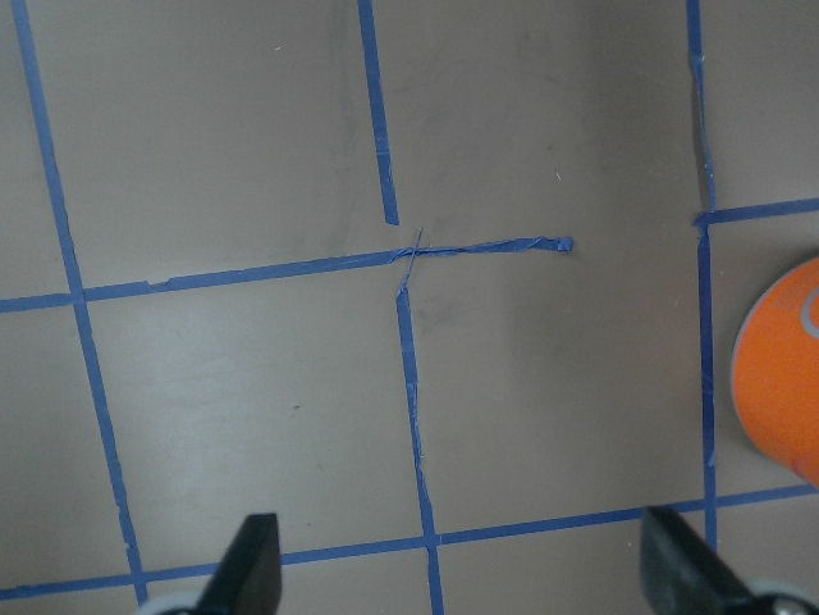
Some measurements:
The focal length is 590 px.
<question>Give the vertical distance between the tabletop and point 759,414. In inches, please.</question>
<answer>1.7</answer>
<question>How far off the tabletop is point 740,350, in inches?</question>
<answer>0.7</answer>
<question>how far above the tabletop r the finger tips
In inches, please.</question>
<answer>12.0</answer>
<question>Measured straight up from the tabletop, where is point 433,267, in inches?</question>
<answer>0.0</answer>
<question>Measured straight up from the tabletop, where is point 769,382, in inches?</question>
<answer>2.2</answer>
